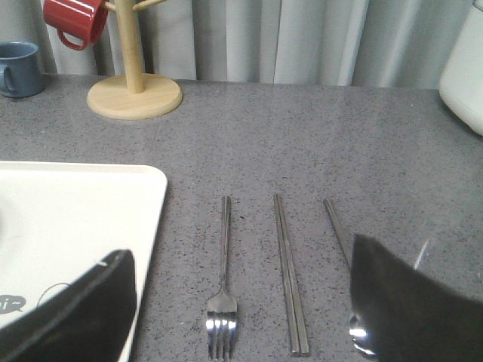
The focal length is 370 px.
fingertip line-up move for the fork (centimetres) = left: 1.8, down: 13.9
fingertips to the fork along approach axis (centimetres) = 15.1
